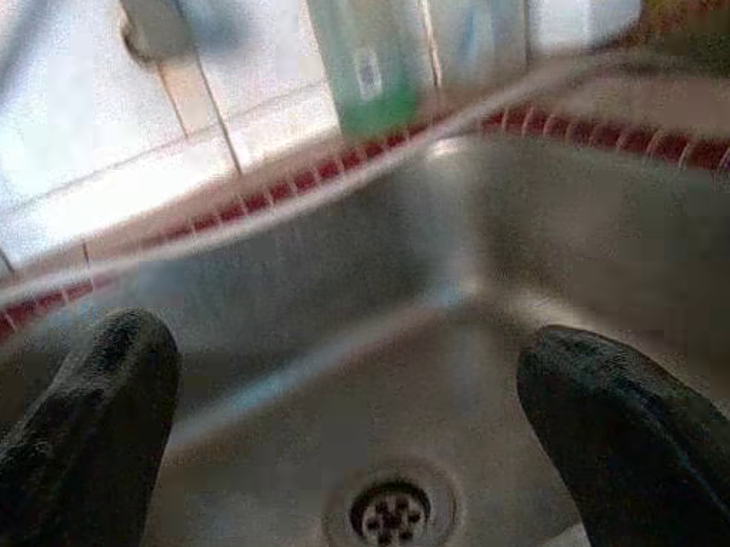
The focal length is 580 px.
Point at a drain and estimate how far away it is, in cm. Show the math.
Location: (389, 519)
Edge pixels: (334, 545), (449, 487)
Span in pixels = √((449 - 334)² + (545 - 487)²) = 129 px
Real span ≈ 7.9 cm
Distance from the camera = focal length × real span / span in pixels = 580 × 7.9 / 129 = 35.5 cm
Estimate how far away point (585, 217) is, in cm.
35.9
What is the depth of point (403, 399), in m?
0.414
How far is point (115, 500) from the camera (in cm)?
7.3
